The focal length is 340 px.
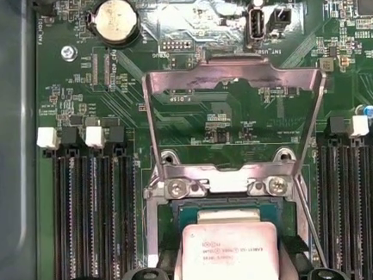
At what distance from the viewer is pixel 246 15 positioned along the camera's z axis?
0.529ft

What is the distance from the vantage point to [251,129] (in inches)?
6.43

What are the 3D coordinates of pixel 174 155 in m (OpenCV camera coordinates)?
(-0.005, 0.007, 0.166)

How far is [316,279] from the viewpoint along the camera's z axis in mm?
103

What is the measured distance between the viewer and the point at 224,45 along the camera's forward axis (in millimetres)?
163

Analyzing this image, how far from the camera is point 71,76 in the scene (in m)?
0.168

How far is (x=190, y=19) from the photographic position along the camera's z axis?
6.44 inches

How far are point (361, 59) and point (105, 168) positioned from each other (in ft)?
0.443

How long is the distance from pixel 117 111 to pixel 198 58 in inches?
1.85

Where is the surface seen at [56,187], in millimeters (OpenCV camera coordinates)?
(-61, 22, 167)

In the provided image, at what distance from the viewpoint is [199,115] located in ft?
0.540

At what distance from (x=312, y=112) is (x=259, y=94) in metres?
0.027

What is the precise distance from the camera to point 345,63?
159 mm

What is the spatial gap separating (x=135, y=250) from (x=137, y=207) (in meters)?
0.021
